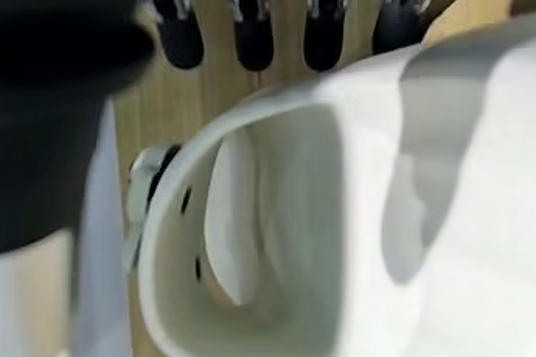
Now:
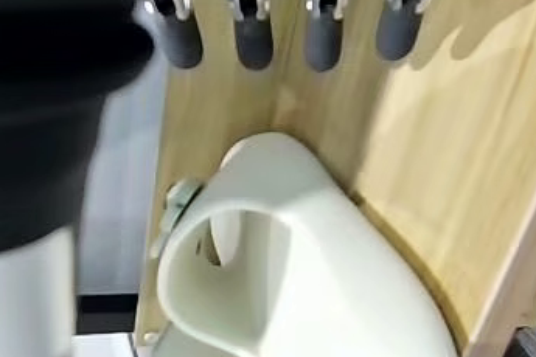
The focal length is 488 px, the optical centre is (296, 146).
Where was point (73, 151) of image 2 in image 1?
on the gripper
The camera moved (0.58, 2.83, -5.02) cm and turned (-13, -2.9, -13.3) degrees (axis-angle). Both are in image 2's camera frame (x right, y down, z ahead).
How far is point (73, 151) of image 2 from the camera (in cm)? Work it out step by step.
Same point in image 1: it moves with the camera, so can't triangulate
Depth by eye ≈ 6.2 cm
